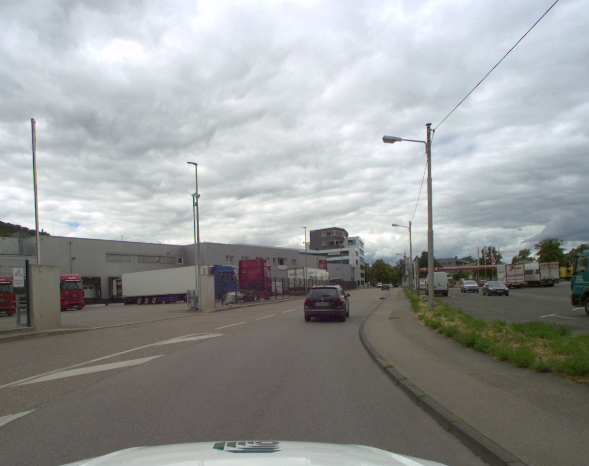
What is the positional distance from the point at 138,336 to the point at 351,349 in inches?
261

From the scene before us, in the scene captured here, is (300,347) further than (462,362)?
Yes

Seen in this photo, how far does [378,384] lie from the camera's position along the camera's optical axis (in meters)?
6.23

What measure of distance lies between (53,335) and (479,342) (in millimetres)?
11447

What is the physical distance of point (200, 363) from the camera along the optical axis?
765 cm

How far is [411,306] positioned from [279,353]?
1613 centimetres

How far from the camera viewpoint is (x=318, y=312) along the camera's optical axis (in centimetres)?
1723

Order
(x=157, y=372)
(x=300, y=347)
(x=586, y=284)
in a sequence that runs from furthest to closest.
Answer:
(x=586, y=284)
(x=300, y=347)
(x=157, y=372)

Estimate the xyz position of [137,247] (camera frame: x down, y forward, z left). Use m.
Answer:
(2.29, 65.13, 26.54)

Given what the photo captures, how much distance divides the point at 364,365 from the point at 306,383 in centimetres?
188

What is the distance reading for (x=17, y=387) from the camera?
5393 millimetres

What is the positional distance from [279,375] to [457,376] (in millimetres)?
2753

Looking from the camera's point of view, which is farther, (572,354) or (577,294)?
(577,294)

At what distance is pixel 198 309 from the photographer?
23911 mm

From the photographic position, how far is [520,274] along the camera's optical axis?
228 ft

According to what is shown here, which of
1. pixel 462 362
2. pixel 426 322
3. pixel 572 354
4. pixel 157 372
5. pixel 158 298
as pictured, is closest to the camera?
pixel 572 354

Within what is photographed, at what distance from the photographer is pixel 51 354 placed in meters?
8.20

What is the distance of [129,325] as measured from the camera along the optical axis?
1496 cm

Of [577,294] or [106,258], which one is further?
[106,258]

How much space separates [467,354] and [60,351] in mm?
8811

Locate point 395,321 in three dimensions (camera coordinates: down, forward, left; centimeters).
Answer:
(328, 1530, -364)

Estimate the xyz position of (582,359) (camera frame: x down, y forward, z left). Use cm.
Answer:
(175, 597, -391)

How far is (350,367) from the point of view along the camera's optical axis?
7.58 m
